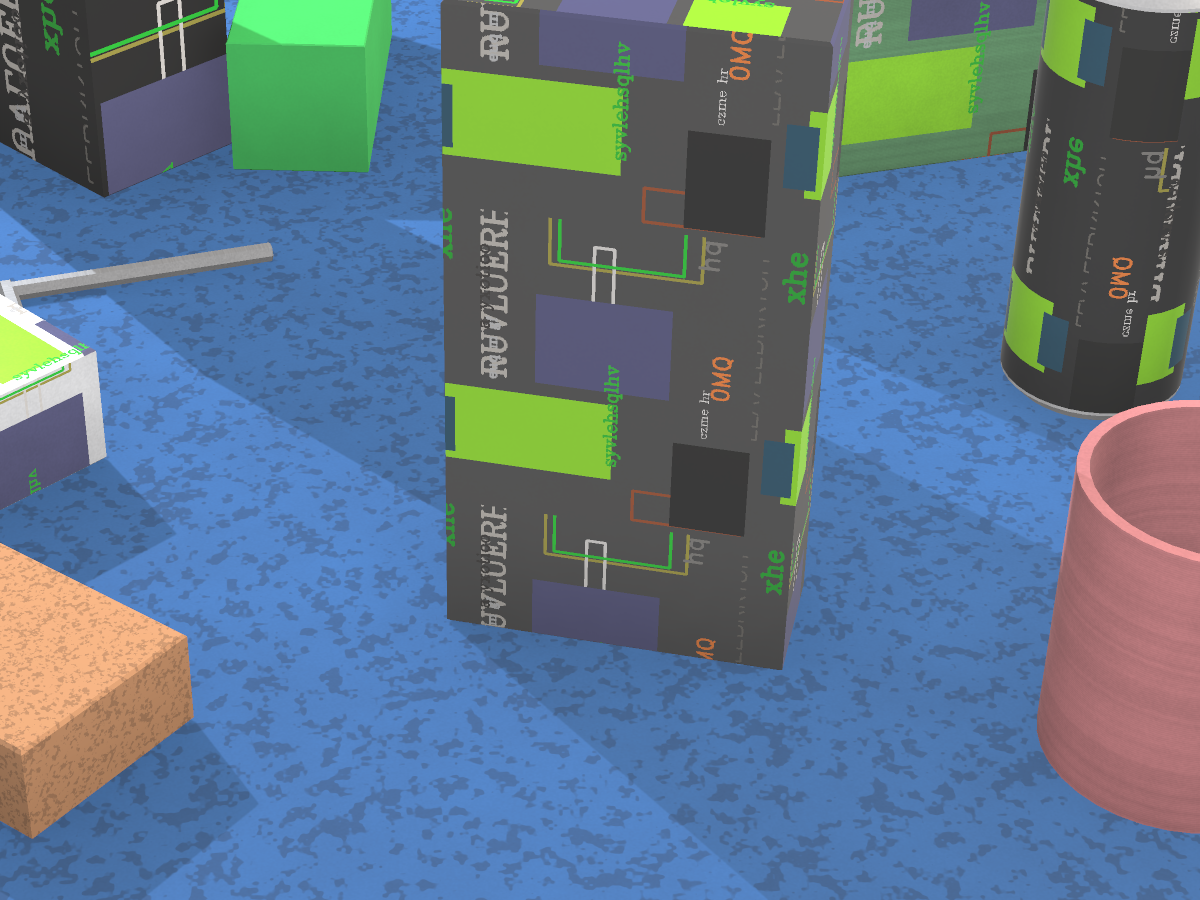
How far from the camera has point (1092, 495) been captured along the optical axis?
1.884 feet

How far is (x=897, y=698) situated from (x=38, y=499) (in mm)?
239

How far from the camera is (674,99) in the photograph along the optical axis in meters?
0.561

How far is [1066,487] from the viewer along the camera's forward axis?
712 mm

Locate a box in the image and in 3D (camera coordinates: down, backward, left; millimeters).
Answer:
(637,313), at (-32, -592, -9)

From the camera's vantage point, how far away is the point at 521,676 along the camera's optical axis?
637 mm

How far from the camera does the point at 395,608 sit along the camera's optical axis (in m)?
0.659

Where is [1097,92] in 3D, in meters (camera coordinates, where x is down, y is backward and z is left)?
(-0.095, -0.683, -0.133)

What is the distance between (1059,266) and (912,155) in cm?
15.9

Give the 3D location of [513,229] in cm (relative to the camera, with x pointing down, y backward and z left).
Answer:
(-5.1, -58.7, 2.0)

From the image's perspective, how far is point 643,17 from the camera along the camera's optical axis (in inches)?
21.83

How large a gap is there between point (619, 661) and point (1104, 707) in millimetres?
124

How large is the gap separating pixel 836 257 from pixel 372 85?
0.171 meters

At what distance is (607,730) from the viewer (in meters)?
0.621

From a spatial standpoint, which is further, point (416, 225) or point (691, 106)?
point (416, 225)

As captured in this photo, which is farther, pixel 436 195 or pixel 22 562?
pixel 436 195

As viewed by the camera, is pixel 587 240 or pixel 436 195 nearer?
pixel 587 240

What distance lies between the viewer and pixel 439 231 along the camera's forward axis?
0.824 m
